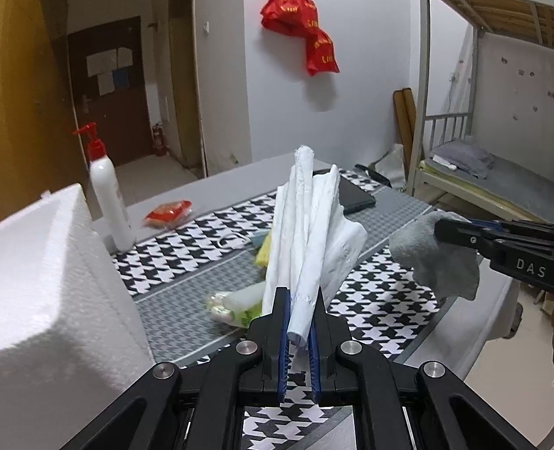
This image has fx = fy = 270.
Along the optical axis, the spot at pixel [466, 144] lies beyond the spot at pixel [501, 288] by 1156 mm.
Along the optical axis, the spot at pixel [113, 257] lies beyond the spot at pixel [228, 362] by 299 mm.
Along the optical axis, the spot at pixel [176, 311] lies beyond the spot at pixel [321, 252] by 166 mm.
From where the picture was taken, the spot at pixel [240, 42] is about 1172 mm away.
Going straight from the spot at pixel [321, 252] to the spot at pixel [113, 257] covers 377 mm.
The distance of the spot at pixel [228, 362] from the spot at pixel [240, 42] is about 1494 mm.
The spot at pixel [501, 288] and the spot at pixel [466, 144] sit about 1621 mm from each other.
